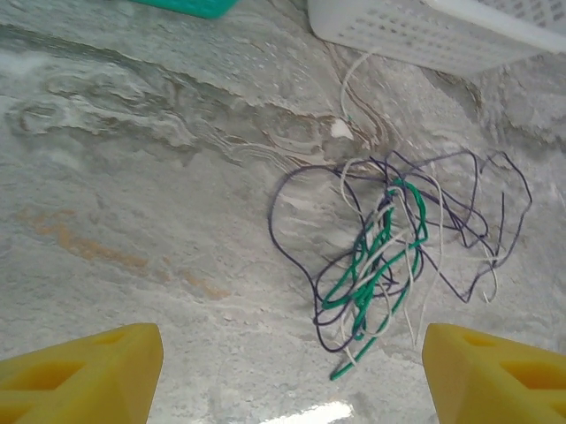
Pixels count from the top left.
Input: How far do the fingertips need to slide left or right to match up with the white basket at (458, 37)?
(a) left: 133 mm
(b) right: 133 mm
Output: b
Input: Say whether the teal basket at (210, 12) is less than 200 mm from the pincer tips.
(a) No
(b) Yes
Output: a
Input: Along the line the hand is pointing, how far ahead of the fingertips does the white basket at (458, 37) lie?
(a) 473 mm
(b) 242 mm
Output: b
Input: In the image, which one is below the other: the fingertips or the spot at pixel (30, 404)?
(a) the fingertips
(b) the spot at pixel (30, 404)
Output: b
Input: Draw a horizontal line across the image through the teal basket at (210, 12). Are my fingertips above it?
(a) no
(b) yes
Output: a
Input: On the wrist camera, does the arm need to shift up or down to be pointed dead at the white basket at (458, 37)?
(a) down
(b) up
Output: b
